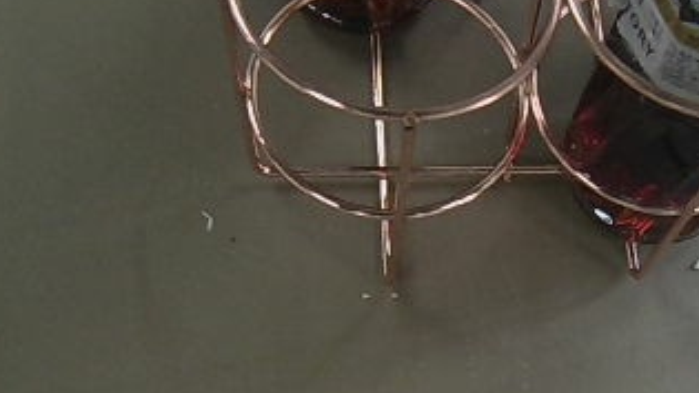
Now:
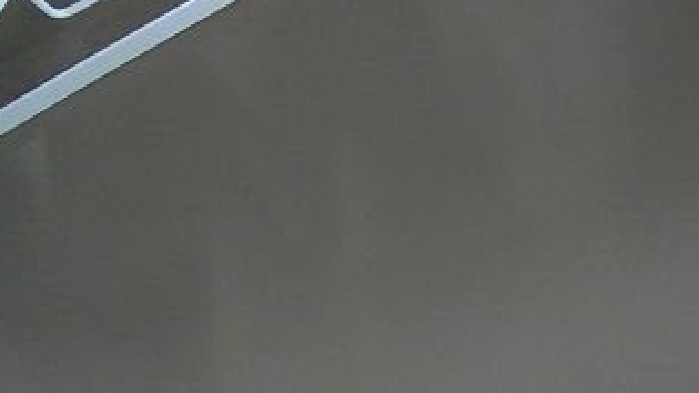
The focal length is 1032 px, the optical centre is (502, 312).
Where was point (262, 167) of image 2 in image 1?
out of view
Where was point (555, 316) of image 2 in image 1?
out of view
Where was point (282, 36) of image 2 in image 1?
out of view
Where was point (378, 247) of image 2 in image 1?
out of view
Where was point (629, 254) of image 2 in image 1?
out of view
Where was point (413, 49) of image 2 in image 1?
out of view
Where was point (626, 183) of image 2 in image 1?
out of view
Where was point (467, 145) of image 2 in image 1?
out of view
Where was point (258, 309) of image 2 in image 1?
out of view
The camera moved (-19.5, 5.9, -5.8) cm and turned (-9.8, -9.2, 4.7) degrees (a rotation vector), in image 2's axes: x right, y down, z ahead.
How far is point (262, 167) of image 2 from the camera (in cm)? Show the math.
Match in image 1: out of view, so can't triangulate
Depth by eye ≈ 40.9 cm
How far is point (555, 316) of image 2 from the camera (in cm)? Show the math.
Match in image 1: out of view, so can't triangulate
Depth by eye ≈ 39.6 cm
